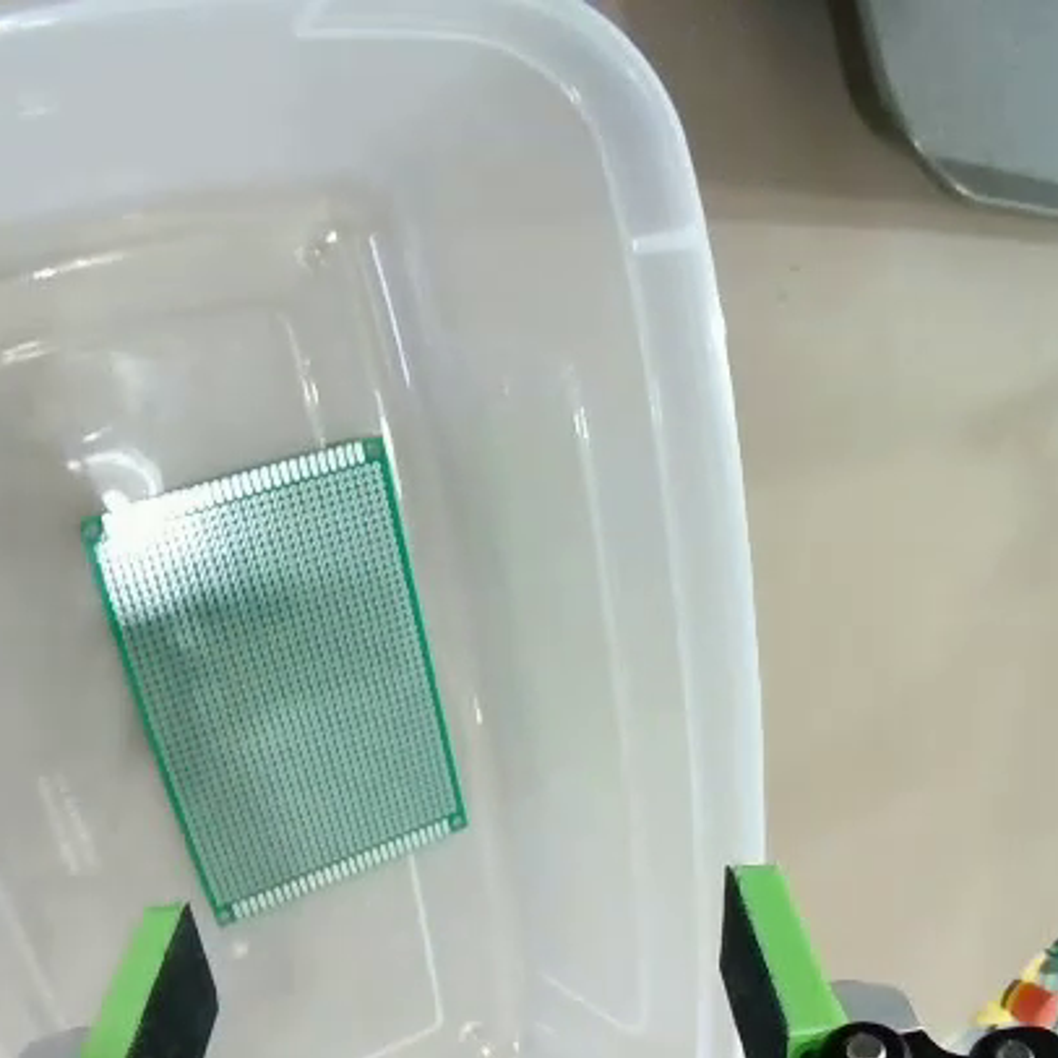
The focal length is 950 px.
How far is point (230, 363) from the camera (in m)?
0.228
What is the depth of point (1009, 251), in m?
0.342
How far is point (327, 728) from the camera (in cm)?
26.2
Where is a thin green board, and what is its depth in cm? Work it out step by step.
Pixel: (259, 592)
Edge pixels: (144, 724), (425, 637)
Size in pixels = sqrt((425 - 144)^2 + (724 - 637)^2) = 294 px
Real size ≈ 8.1 cm
Depth = focal length * real size / size in pixels = 950 * 8.1 / 294 = 26.2 cm
